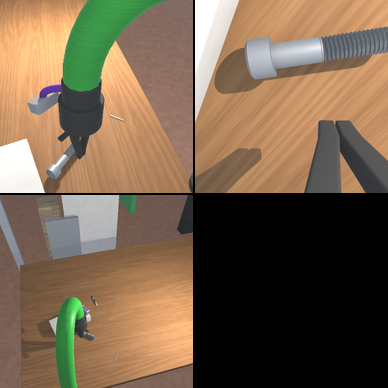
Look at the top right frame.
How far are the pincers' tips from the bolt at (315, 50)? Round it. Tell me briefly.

The bolt at (315, 50) lies roughly 2 inches from the fingertips.

